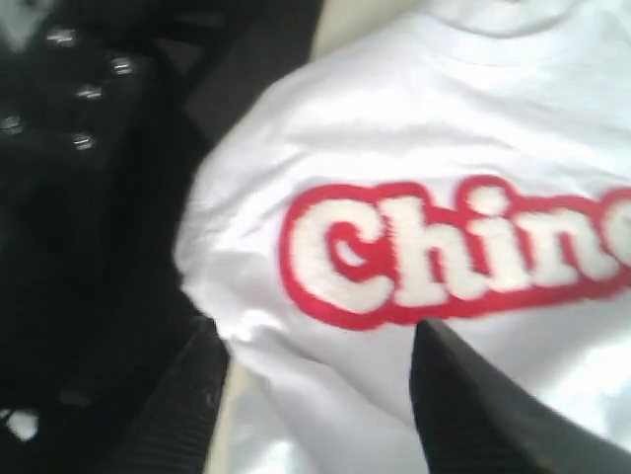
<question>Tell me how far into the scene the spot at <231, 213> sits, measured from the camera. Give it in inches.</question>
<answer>11.0 in</answer>
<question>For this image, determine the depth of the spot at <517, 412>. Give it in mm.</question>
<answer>77 mm</answer>
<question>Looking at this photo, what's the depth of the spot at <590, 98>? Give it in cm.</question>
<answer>32.4 cm</answer>
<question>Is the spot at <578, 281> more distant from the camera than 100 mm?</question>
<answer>yep</answer>
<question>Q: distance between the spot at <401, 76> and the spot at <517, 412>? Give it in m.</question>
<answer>0.272 m</answer>
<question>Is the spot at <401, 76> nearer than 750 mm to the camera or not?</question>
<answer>yep</answer>
